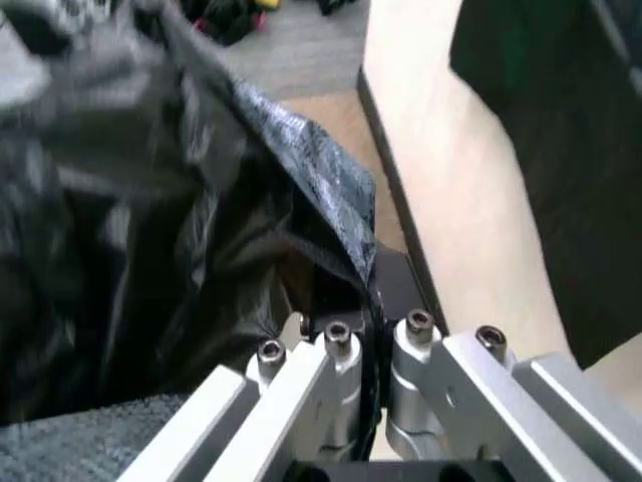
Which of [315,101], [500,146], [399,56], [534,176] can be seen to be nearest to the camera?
[534,176]

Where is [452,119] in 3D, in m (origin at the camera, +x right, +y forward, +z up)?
(0.194, 0.466, 0.131)

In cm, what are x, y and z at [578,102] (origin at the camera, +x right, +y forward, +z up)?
(19.7, 24.4, 7.9)

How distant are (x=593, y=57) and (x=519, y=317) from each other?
0.227 meters

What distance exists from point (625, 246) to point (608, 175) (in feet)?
0.128

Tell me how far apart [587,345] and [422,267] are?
1.277 feet

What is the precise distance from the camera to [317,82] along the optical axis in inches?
37.67

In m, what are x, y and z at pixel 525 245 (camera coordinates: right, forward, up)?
(0.230, 0.359, -0.003)

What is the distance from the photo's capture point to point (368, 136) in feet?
2.849

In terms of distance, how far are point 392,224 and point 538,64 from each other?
0.455m

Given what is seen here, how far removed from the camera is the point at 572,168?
0.249 m

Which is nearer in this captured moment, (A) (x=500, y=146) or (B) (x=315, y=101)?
(A) (x=500, y=146)

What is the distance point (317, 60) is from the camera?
3.289 ft

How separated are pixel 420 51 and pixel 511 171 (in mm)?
240

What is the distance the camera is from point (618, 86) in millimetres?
213

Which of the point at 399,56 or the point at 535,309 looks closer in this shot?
the point at 535,309

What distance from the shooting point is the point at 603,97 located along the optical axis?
0.733 feet

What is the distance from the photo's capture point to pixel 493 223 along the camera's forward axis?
0.408m

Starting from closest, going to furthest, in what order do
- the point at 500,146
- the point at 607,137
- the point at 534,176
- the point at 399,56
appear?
the point at 607,137, the point at 534,176, the point at 500,146, the point at 399,56

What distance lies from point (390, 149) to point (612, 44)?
48.6cm

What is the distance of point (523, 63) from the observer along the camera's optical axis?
0.298 meters

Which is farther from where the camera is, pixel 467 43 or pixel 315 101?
pixel 315 101

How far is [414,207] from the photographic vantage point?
623 mm
